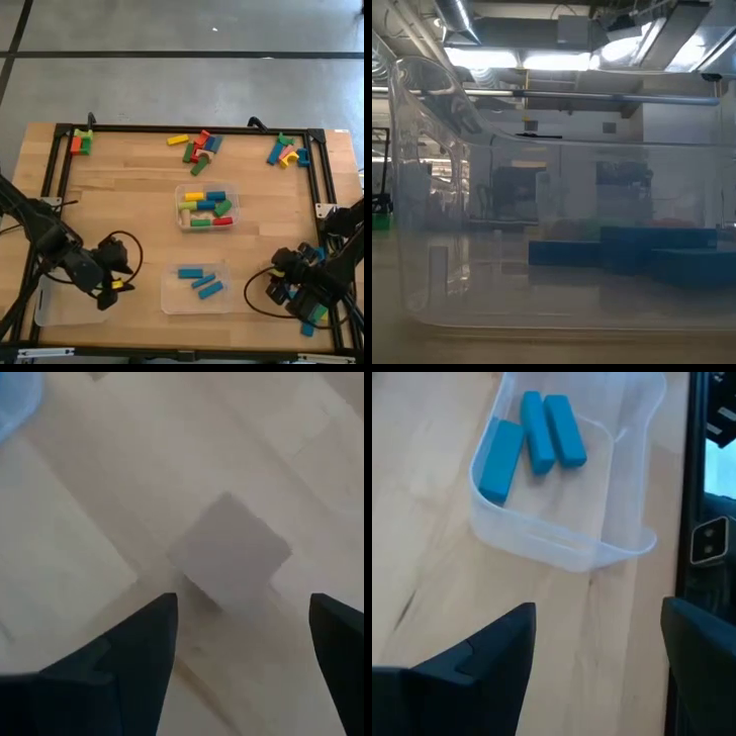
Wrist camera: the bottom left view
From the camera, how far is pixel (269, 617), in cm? 15.8
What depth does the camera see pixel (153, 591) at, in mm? 166
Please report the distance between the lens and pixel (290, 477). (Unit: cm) 16.4
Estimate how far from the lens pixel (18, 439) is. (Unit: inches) 7.2
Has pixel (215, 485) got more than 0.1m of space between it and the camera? yep
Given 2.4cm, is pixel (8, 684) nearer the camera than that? nope
